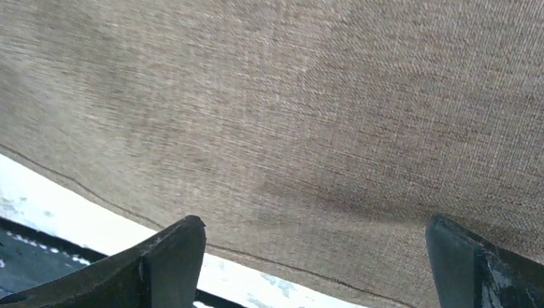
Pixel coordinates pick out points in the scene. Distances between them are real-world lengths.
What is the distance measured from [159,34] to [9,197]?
0.574 ft

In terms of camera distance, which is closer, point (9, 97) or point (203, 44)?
point (203, 44)

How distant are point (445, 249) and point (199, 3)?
0.123 meters

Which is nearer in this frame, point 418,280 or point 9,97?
point 418,280

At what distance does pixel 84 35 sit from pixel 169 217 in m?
0.093

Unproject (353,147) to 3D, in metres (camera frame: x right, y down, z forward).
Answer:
(0.032, -0.002, 0.154)

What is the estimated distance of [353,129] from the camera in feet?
0.494

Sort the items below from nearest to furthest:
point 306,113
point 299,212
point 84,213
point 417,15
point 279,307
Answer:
point 417,15 → point 306,113 → point 299,212 → point 279,307 → point 84,213

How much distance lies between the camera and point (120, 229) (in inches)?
9.45

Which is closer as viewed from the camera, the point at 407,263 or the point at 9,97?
the point at 407,263

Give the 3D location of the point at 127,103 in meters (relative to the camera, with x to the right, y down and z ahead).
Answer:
(-0.064, -0.023, 0.194)

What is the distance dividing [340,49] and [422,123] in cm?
3.8

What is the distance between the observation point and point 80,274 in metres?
0.092

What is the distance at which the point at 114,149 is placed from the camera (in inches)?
8.34

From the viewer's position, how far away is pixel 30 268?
0.980 feet

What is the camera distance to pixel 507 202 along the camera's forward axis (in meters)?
0.136

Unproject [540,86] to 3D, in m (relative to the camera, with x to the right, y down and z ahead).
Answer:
(0.083, -0.021, 0.117)

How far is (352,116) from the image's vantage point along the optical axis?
0.149 m

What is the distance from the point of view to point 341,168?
0.160 metres

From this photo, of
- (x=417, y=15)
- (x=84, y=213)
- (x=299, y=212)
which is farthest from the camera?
(x=84, y=213)

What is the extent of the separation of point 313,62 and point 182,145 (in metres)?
0.076

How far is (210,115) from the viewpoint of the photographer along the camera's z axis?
0.580 ft

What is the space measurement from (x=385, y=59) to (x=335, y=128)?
32 millimetres
